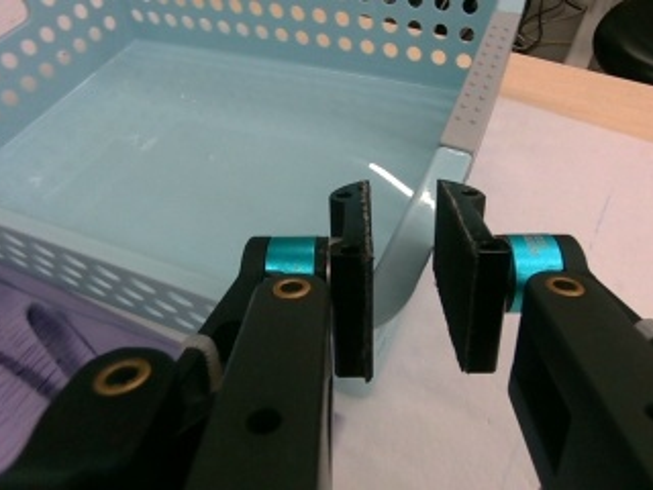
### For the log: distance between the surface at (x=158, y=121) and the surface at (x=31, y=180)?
about 7.6cm

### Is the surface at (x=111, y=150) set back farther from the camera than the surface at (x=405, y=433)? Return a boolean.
true

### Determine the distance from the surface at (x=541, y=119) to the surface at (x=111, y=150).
about 25.2cm

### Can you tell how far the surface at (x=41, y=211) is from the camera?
about 25.0cm

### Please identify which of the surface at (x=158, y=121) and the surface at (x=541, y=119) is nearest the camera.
the surface at (x=541, y=119)

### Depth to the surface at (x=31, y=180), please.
about 26.5cm

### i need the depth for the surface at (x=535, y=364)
about 7.1cm

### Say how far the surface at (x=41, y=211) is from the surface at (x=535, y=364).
about 26.1cm

